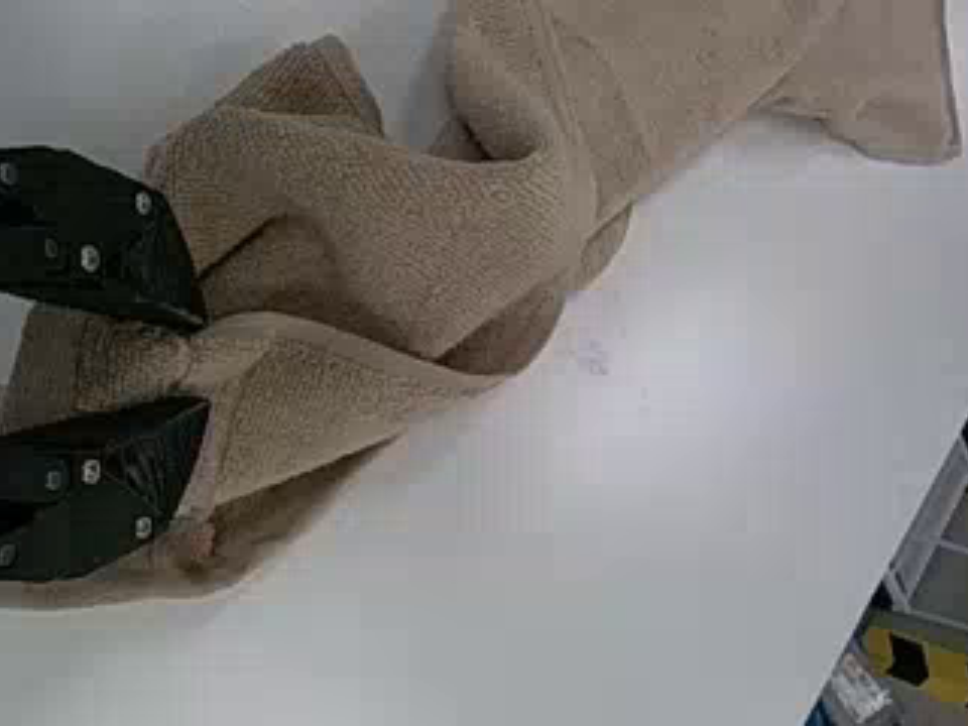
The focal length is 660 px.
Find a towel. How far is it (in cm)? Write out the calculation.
Pixel: (394, 261)
Edge pixels: (303, 47), (501, 380)
Span in the image = √((501 − 303)² + (380 − 47)²) = 387 px
Actual span ≈ 14.0 cm
Distance from the camera = focal length × actual span ÷ span in the image = 660 × 14.0 ÷ 387 = 23.9 cm
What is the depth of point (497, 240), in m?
0.219
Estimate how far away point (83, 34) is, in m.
0.226
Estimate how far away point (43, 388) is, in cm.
19.7
